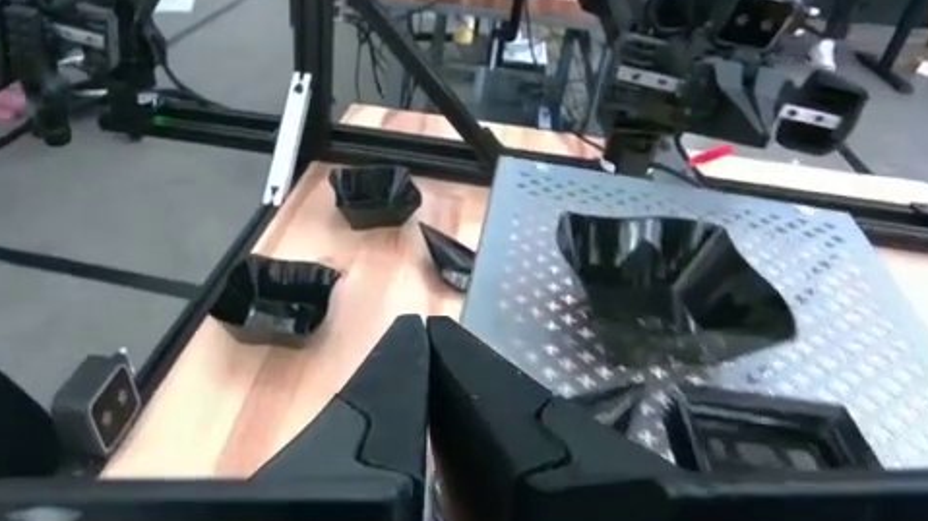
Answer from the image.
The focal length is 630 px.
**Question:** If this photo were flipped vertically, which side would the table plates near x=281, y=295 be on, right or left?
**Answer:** Left

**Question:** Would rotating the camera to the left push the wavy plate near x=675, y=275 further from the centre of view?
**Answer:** Yes

